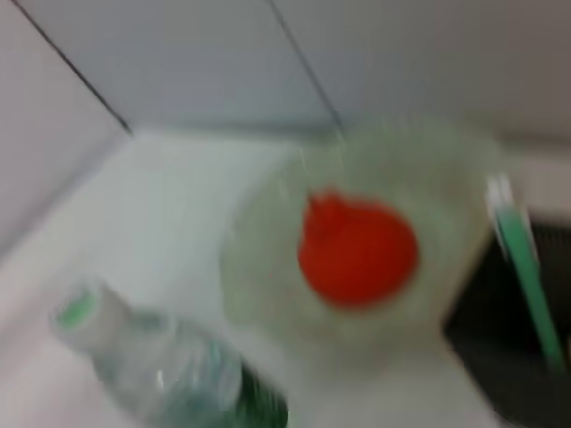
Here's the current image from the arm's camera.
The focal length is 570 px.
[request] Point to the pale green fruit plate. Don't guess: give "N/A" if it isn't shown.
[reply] (265, 235)
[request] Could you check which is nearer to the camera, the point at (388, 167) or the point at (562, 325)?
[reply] point at (562, 325)
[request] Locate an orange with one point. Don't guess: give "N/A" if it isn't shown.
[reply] (357, 248)
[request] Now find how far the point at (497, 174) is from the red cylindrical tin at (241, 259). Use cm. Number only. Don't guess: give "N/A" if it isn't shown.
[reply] N/A
